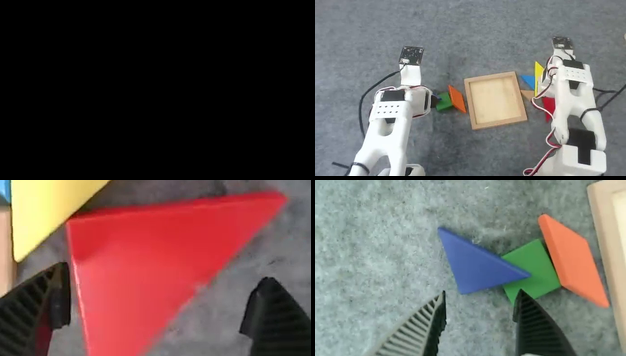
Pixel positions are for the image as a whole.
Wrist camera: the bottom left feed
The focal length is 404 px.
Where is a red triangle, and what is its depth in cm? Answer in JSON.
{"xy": [155, 266], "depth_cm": 13.0}
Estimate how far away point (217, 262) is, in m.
0.129
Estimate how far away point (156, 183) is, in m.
0.131
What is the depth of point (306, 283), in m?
0.142
